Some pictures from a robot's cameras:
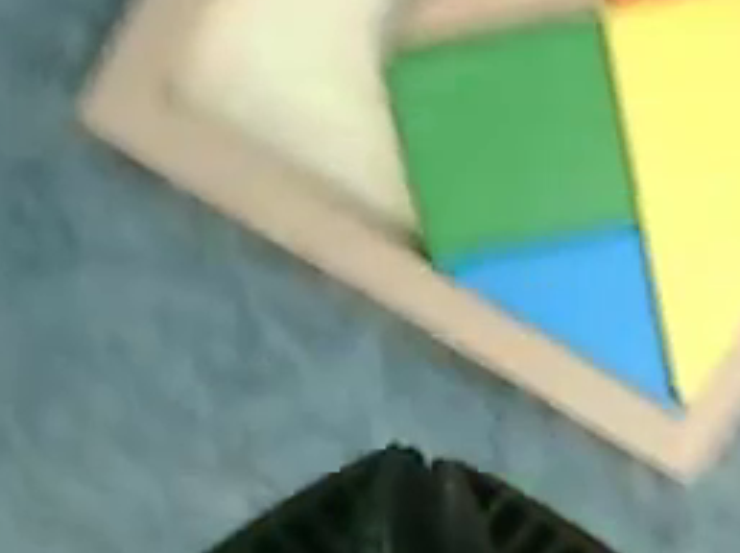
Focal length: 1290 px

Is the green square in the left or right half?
right
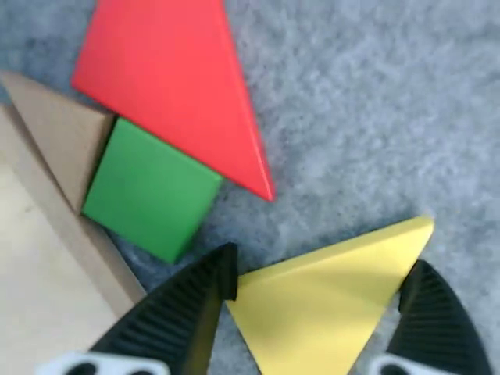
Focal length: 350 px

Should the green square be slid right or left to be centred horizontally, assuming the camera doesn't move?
right
